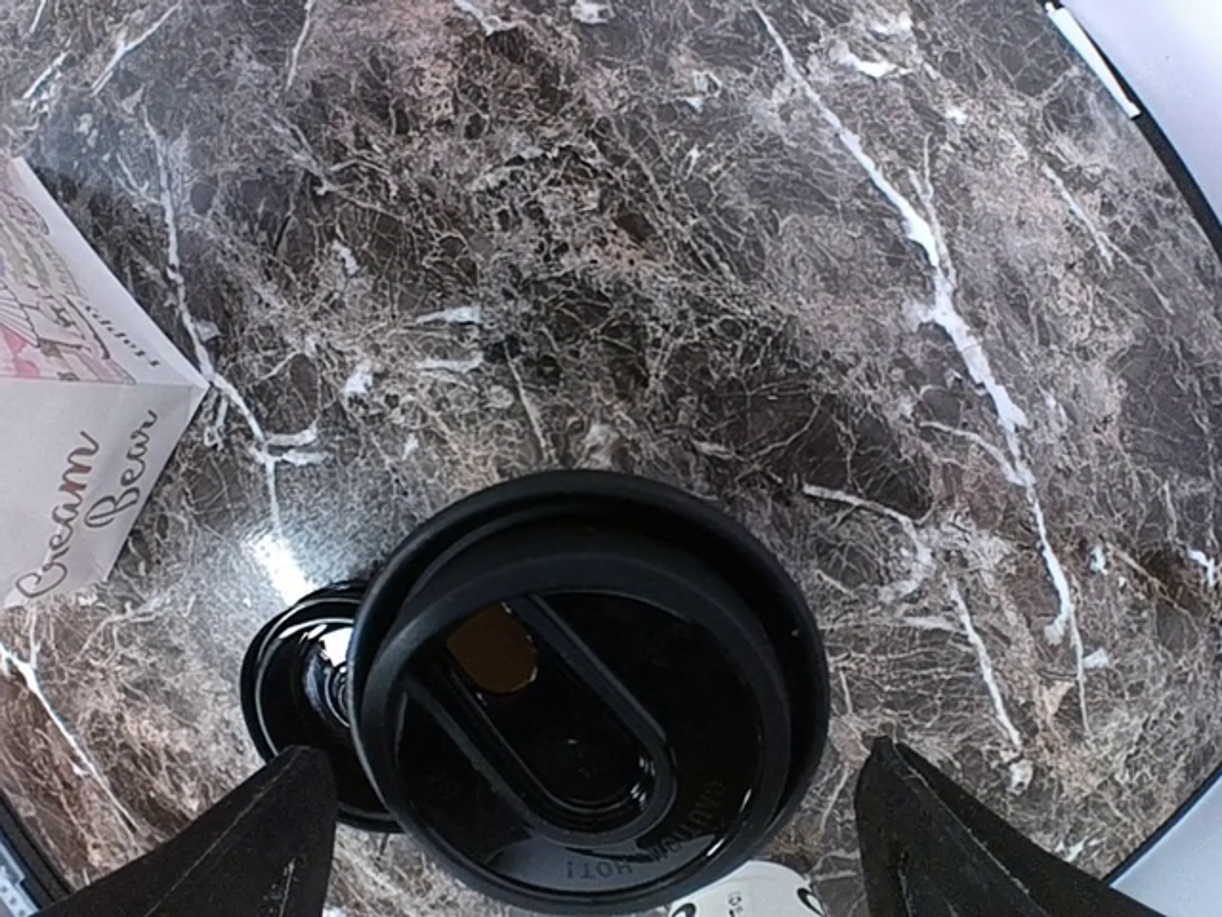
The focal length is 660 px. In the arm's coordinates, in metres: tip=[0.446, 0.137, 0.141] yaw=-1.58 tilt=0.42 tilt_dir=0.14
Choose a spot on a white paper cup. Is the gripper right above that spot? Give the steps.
White paper cup: at (766, 889)
Spot straight below the gripper: (598, 773)
Gap right in the picture ~ 0.055 m
Gap up in the picture ~ -0.106 m
Picture right, in the arm's axes = (cos(yaw), sin(yaw)) = (cos(-1.58), sin(-1.58)) = (-0.009, -1.000)
Picture up, in the arm's axes = (-sin(yaw), cos(yaw)) = (1.000, -0.009)
Move = gap right * picture right + gap up * picture up = 0.055 * (-0.009, -1.000) + (-0.106) * (1.000, -0.009) = (-0.106, -0.054) m
Target = tip + move = (0.446, 0.137) + (-0.106, -0.054) = (0.340, 0.083) m
Length of the move = sqrt((-0.106)**2 + (-0.054)**2) = 0.119 m
Lined up (within 0.02 m)? 0.119 >= 0.02, so no
